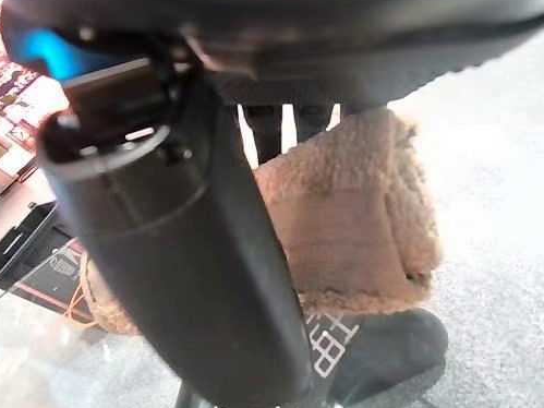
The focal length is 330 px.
Prompt: ok so pixel (217, 286) and pixel (33, 280), which one is further away from the camera in this shot
Tell me briefly.
Response: My answer is pixel (33, 280).

Prompt: How far does pixel (195, 351) sit from pixel (254, 367) (millimeters)? A rough figure will do. Tell me briefly.
Response: ~16 mm

Prompt: What distance is there between pixel (249, 50) and pixel (217, 286) (millimeters)? A rough figure will do. Tell me briefly.
Response: Approximately 45 mm.

Prompt: pixel (195, 351) further than 200 mm from cam
Response: No

Prompt: What distance separates pixel (294, 210) from the camera (millimeters)? A rough figure will do. Tell me briefly.
Response: It's about 115 mm away.

